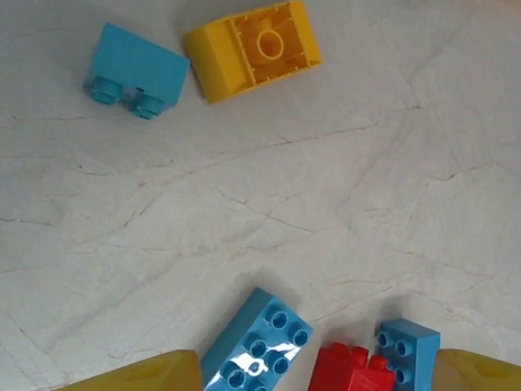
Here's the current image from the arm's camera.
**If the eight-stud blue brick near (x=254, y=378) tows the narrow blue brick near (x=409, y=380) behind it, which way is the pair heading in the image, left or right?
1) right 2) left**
2

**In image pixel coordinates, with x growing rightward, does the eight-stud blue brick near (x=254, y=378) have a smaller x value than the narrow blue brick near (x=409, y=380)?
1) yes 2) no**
1

